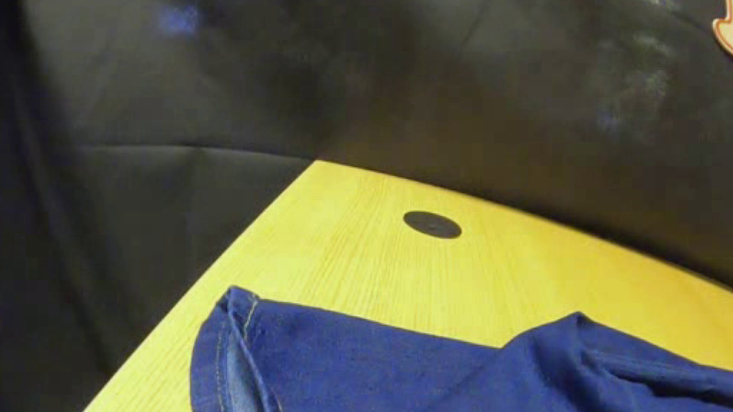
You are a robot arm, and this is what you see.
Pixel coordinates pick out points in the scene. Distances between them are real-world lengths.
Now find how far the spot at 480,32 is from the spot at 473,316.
approx. 35.2 cm
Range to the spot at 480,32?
approx. 46.0 cm
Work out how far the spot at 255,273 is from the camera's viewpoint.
approx. 27.8 cm
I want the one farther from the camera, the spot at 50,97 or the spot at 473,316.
the spot at 50,97
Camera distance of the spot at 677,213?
approx. 48.9 cm
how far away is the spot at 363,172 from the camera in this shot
approx. 54.6 cm
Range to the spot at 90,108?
approx. 50.7 cm
